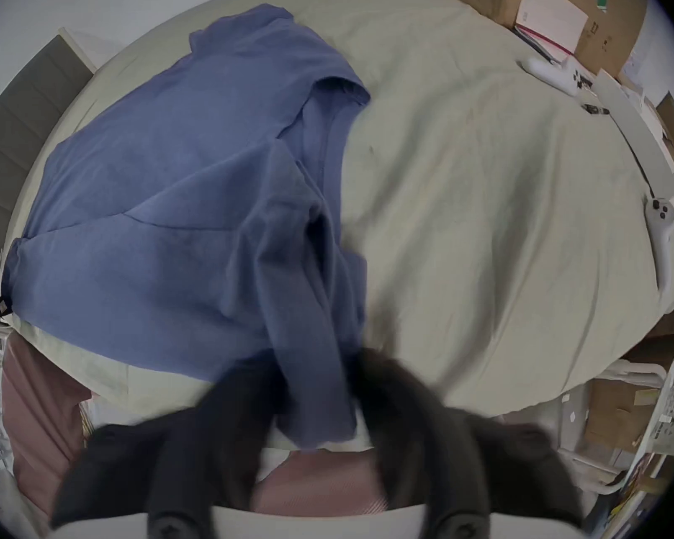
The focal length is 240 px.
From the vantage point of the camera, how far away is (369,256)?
131 millimetres

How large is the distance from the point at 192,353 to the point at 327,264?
0.088 metres

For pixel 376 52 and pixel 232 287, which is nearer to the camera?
pixel 232 287

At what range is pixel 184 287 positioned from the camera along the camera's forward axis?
0.116m

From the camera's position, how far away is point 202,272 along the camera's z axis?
119mm

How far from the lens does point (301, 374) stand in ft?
0.309

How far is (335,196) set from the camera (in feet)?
0.456

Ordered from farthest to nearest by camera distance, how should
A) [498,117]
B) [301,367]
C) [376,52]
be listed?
[376,52] → [498,117] → [301,367]

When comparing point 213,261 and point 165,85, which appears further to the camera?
point 165,85

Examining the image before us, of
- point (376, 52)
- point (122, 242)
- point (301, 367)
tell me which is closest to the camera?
point (301, 367)

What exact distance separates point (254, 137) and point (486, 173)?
0.553 ft

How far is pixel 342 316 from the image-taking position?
0.118 metres

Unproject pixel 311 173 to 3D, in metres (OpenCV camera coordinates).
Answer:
(-0.015, -0.058, 0.137)

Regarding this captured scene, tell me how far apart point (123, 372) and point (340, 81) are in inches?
11.67

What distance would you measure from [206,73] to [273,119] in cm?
14.9

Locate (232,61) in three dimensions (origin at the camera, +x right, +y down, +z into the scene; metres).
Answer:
(-0.111, -0.232, 0.178)

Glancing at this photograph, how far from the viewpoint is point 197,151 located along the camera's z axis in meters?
0.146

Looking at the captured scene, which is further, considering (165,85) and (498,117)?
(165,85)

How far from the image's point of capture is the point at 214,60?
0.183 m

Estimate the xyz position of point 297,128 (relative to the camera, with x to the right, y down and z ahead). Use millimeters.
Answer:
(-26, -99, 146)

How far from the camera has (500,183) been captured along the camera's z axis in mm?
137

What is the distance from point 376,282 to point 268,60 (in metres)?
0.240

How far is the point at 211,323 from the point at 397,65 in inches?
10.57
